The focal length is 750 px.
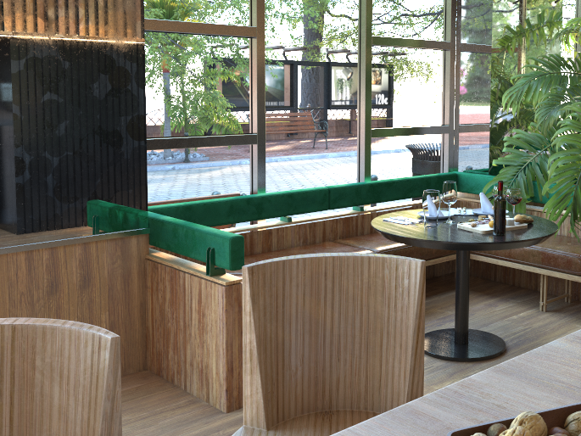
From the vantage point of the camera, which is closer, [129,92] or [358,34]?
[129,92]

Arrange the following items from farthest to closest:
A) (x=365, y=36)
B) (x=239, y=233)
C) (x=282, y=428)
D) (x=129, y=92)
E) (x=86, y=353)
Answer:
1. (x=365, y=36)
2. (x=239, y=233)
3. (x=129, y=92)
4. (x=282, y=428)
5. (x=86, y=353)

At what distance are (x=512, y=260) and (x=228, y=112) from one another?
2.21m

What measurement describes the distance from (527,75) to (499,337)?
223 centimetres

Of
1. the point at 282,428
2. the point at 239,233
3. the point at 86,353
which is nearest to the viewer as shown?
the point at 86,353

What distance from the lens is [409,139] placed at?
236 inches

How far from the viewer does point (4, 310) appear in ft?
12.7

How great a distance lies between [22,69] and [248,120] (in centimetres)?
164

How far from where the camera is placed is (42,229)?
12.8ft

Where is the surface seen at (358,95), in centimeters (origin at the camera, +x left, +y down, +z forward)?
(-50, -92, 560)

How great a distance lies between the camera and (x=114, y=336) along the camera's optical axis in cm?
140

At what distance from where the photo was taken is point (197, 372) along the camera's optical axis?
12.9 ft

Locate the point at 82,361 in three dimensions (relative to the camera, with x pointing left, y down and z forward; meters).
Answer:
(0.36, 0.25, 1.45)

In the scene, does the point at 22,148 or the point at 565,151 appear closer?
the point at 22,148

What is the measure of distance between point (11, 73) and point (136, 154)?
730 millimetres

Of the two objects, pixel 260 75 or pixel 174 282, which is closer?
pixel 174 282

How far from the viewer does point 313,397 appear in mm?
2000

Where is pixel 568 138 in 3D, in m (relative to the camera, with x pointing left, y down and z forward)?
(-1.93, -0.55, 5.02)

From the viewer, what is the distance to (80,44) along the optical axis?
152 inches

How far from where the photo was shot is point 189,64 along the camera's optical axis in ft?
15.5

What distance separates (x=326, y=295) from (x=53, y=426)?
2.41ft

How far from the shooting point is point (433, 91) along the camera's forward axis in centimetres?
610

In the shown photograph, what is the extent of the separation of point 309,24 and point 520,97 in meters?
1.76
